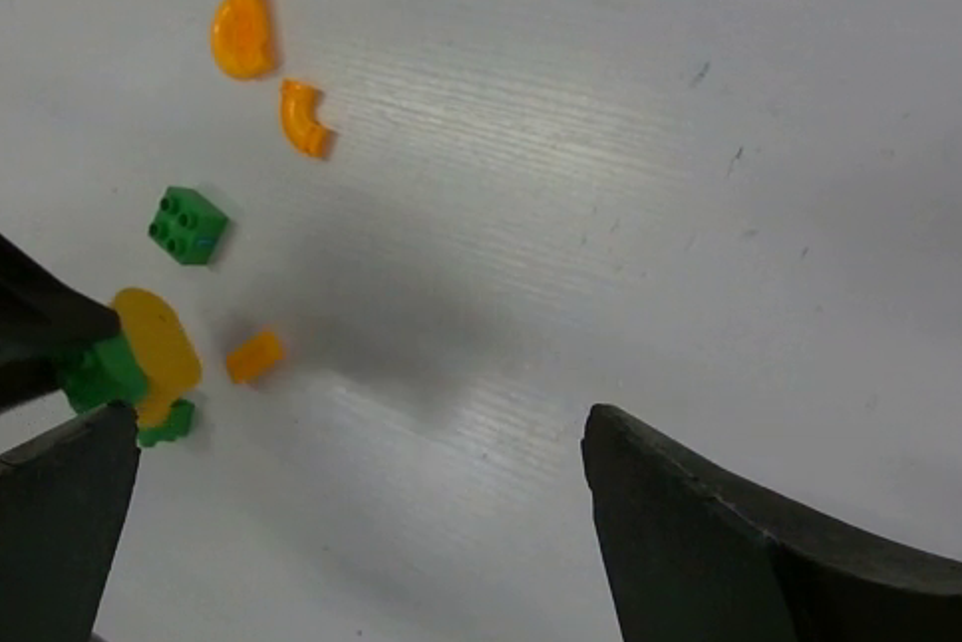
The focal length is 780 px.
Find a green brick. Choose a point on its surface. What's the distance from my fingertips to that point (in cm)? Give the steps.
Where the fingertips would meet: at (357, 420), depth ≈ 14.9 cm
Green brick: at (187, 227), depth ≈ 41.2 cm
Forward = object depth - fingertip depth = 41.2 - 14.9 = 26.3 cm
Right of the fingertips ≈ -9.9 cm
Down from the fingertips ≈ -6.9 cm
Straight-line distance = sqrt(forward^2 + right^2 + down^2) = sqrt(26.3^2 + (-9.9)^2 + (-6.9)^2) = 28.9 cm
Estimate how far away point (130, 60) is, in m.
0.458
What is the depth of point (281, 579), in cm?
42.2
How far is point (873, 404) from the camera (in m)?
0.279
